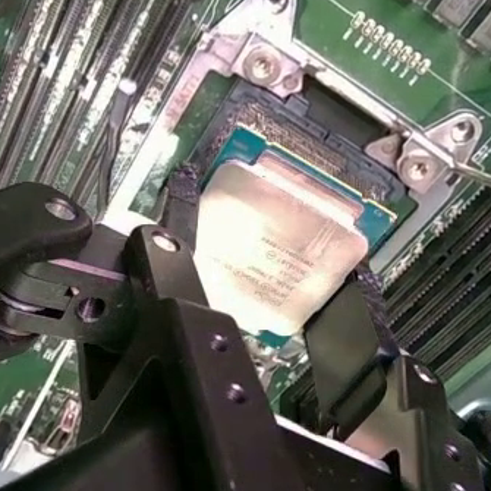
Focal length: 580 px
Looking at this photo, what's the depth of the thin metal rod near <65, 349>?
19.8 centimeters.
